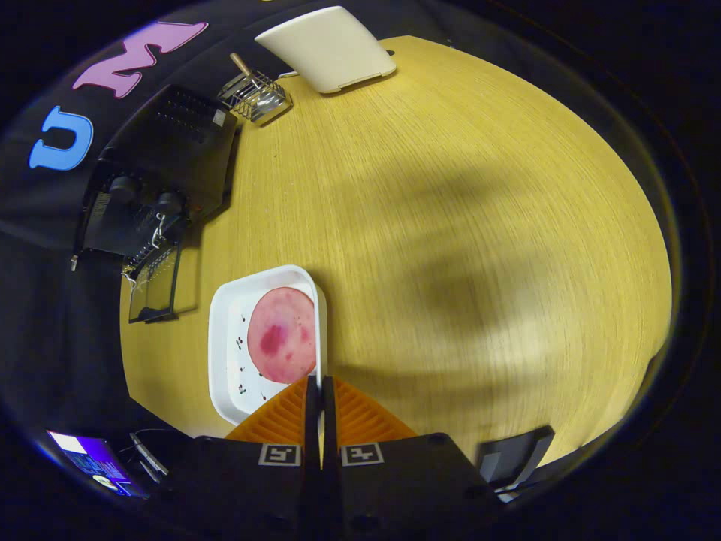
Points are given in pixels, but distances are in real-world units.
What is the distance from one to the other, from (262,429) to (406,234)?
16.6cm

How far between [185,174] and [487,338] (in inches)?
13.97

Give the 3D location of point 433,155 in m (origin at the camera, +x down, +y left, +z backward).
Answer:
(-0.110, -0.065, -0.180)

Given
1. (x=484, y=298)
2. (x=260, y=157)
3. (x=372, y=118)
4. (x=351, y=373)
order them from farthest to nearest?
(x=260, y=157), (x=372, y=118), (x=351, y=373), (x=484, y=298)

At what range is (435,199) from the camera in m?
0.174

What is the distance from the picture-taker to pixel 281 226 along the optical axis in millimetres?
230

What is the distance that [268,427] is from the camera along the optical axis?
8.0cm

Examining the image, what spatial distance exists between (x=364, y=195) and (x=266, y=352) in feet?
0.560

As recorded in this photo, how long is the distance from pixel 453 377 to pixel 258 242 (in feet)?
0.751

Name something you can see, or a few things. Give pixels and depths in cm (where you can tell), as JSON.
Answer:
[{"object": "wooden handle", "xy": [239, 63]}, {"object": "wooden table", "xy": [438, 226], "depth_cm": 17.0}, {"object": "white rectangular tray", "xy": [227, 354], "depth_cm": 20.6}, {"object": "black toaster oven", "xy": [167, 150], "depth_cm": 19.3}, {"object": "lit screen", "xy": [89, 457]}, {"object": "white board", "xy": [328, 44]}]

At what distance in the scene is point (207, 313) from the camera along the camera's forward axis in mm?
260

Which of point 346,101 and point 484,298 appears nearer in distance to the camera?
point 484,298

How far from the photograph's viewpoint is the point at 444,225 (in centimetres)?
16.8

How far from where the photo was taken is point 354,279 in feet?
0.621

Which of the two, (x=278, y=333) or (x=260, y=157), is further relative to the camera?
(x=260, y=157)

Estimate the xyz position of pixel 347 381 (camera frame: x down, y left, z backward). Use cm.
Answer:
(10.1, 0.8, -17.8)

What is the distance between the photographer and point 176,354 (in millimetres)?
286

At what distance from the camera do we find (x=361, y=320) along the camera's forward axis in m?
0.182
